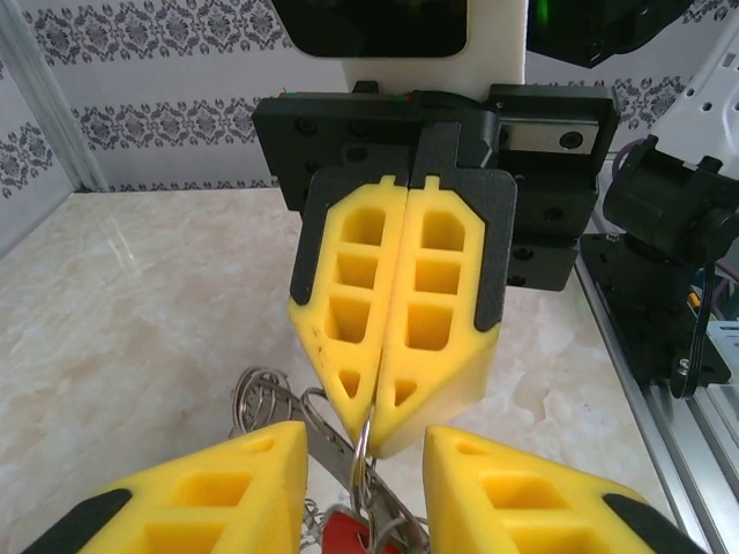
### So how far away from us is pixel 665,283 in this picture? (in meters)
Depth: 0.383 m.

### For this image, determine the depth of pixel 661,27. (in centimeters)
It's roughly 18.8 cm from the lens.

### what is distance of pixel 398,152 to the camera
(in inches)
Somewhere near 4.7 in.

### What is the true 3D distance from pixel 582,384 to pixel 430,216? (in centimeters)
Looks like 32.3 cm.

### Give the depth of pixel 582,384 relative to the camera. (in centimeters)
It's about 37.0 cm away.

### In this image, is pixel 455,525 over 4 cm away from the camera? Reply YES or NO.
YES

